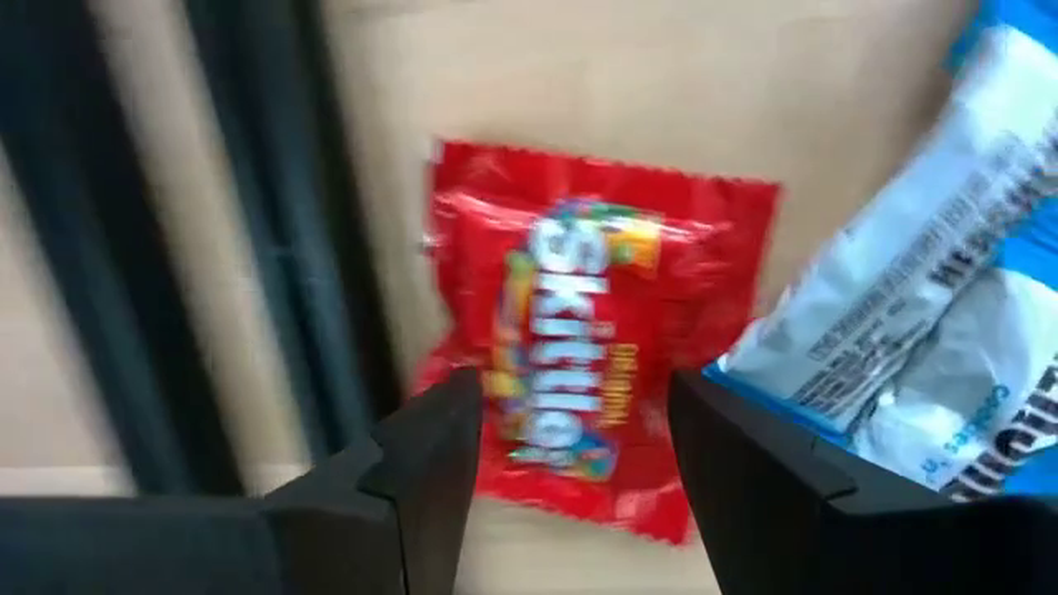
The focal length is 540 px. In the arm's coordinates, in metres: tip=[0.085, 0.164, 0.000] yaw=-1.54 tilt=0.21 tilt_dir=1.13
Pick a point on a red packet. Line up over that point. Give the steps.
Red packet: at (589, 389)
Going straight down, the gripper lands at: (582, 391)
Offset right in the picture ≈ 0.001 m
Offset up in the picture ≈ 0.000 m
Picture right, in the arm's axes = (cos(yaw), sin(yaw)) = (cos(-1.54), sin(-1.54)) = (0.031, -1.000)
Picture up, in the arm's axes = (-sin(yaw), cos(yaw)) = (1.000, 0.031)
Move = offset right × picture right + offset up × picture up = 0.001 × (0.031, -1.000) + 0.000 × (1.000, 0.031) = (0.000, -0.001) m
Target = tip + move = (0.085, 0.164) + (0.000, -0.001) = (0.085, 0.163) m
Distance to move = √(0.000² + (-0.001)²) = 0.001 m
Lined up before moving (within 0.02 m)? 0.001 < 0.02, so yes
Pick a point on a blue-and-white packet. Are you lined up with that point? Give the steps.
Blue-and-white packet: at (921, 329)
Going straight down, the gripper lands at: (582, 391)
Offset right in the picture ≈ 0.062 m
Offset up in the picture ≈ 0.016 m
Picture right, in the arm's axes = (cos(yaw), sin(yaw)) = (cos(-1.54), sin(-1.54)) = (0.031, -1.000)
Picture up, in the arm's axes = (-sin(yaw), cos(yaw)) = (1.000, 0.031)
Move = offset right × picture right + offset up × picture up = 0.062 × (0.031, -1.000) + 0.016 × (1.000, 0.031) = (0.018, -0.062) m
Target = tip + move = (0.085, 0.164) + (0.018, -0.062) = (0.103, 0.102) m
Distance to move = √(0.018² + (-0.062)²) = 0.065 m
Lined up (within 0.02 m)? 0.065 ≥ 0.02, so no
